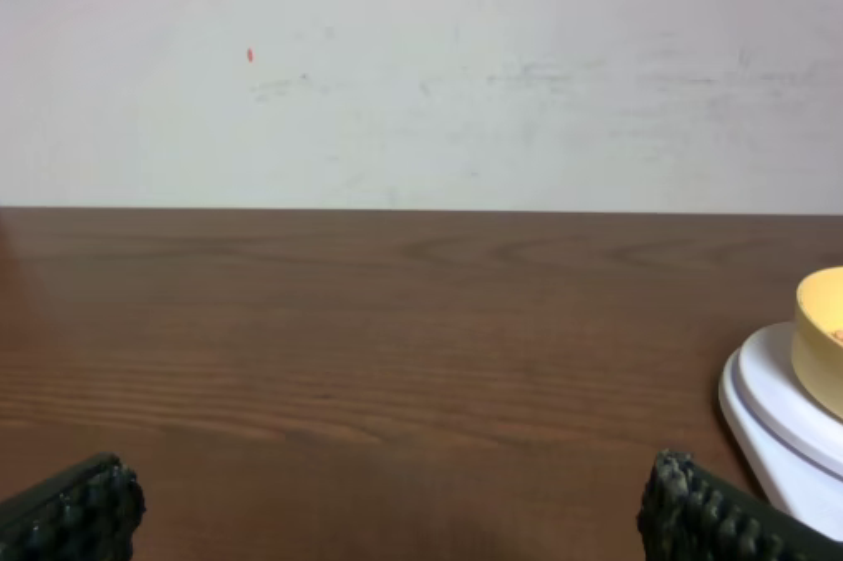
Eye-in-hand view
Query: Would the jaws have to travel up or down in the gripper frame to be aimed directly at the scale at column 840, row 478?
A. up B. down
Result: B.
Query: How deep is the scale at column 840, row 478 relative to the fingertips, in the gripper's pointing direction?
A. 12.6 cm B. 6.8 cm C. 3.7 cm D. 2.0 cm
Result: A.
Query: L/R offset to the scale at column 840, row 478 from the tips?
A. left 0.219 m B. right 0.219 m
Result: B.
